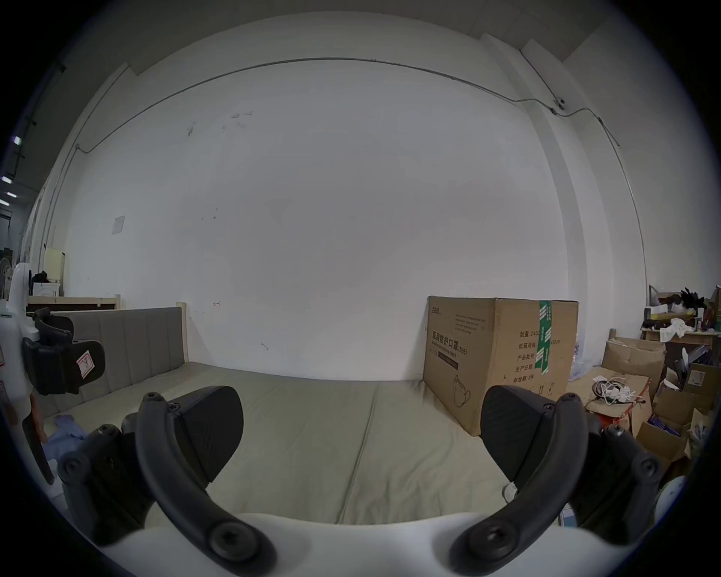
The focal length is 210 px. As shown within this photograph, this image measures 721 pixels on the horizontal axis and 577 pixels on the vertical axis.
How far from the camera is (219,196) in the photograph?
3.713ft

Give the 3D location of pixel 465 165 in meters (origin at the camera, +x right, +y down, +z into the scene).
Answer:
(0.738, -0.872, 1.223)

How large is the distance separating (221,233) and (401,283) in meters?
1.149

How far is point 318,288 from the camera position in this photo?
116.0 cm

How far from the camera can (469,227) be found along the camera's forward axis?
1.215 m

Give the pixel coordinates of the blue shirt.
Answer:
(68, 431)

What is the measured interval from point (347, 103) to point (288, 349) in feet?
5.778

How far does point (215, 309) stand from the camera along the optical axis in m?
1.113

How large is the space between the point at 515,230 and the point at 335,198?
1.252 metres

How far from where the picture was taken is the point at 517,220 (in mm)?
1227

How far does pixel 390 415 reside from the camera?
764 mm

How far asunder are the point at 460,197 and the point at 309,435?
4.932ft

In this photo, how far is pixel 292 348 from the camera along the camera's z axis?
44.84 inches

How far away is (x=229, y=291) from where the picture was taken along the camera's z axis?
112.3 cm

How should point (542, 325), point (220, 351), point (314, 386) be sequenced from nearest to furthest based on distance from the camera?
point (542, 325), point (314, 386), point (220, 351)

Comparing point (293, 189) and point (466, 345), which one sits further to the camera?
point (293, 189)

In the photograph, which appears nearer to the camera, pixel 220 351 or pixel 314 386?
pixel 314 386

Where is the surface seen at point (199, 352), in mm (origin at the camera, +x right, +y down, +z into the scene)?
(-1044, 411, 1093)
